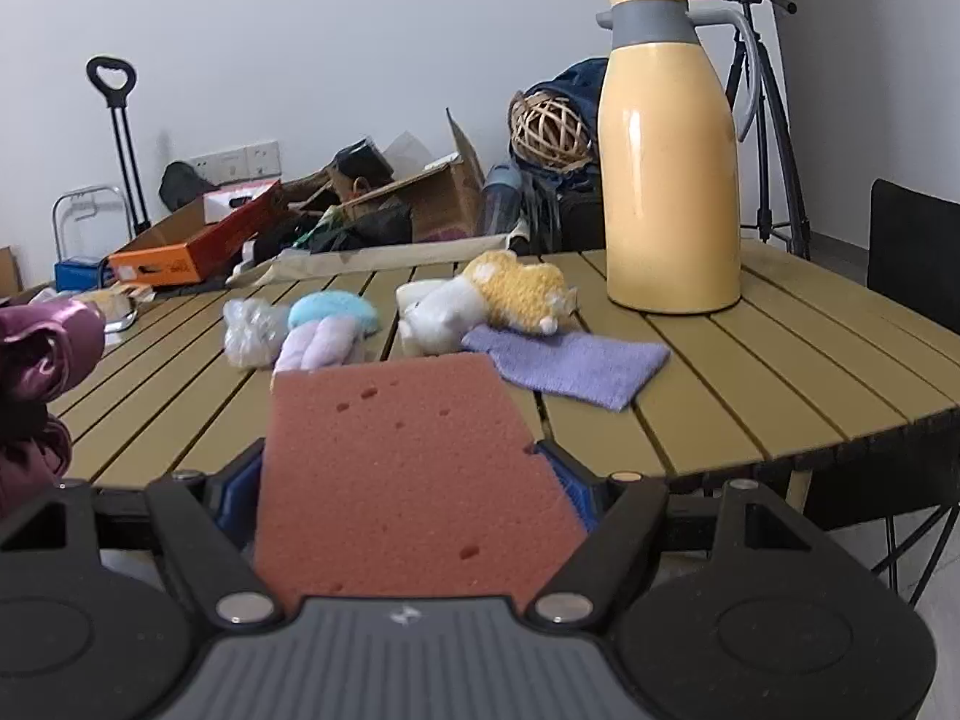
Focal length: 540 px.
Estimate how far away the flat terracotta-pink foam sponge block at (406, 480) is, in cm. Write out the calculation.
True span ≈ 6.3 cm
Endpoints: (259, 481), (557, 480)
Span in pixels = √((557 - 259)² + (481 - 480)²) = 298 px
Depth = focal length · true span / span in pixels = 540 · 6.3 / 298 = 11.4 cm
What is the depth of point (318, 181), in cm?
123.8
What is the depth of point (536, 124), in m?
1.11
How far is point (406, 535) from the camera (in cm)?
9.6
